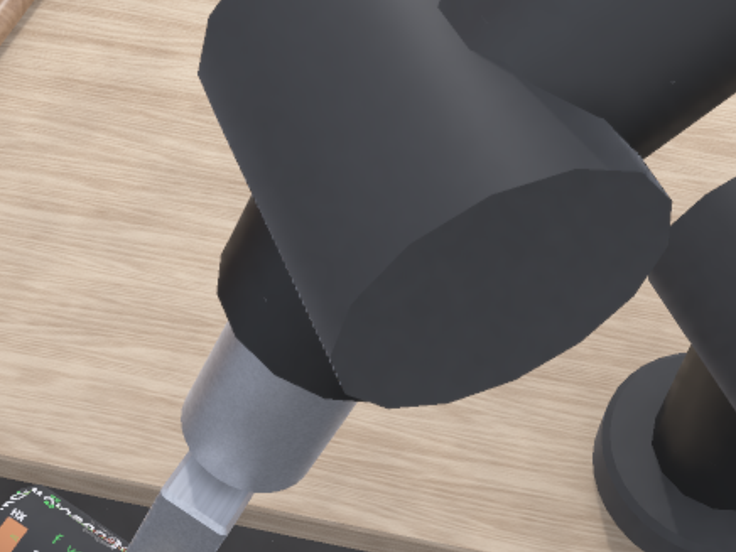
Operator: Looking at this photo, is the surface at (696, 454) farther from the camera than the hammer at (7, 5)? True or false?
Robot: false
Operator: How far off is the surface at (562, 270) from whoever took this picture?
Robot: 32.4 centimetres
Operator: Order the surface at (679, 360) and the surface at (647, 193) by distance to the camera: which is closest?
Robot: the surface at (647, 193)
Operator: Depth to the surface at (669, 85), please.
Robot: 30.9 centimetres
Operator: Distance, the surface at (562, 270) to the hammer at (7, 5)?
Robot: 67.5 centimetres
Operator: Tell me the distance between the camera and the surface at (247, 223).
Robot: 36.6 centimetres
